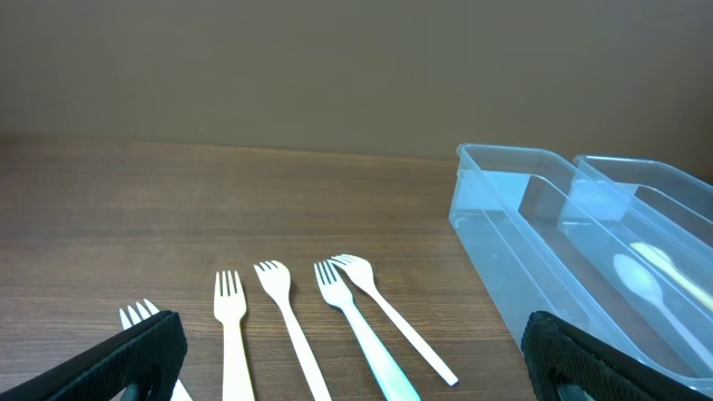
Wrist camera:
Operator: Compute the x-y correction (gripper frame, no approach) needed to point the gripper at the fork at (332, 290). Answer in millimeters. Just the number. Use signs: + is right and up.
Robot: (-23, -150)
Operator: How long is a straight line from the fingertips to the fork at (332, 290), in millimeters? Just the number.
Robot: 247
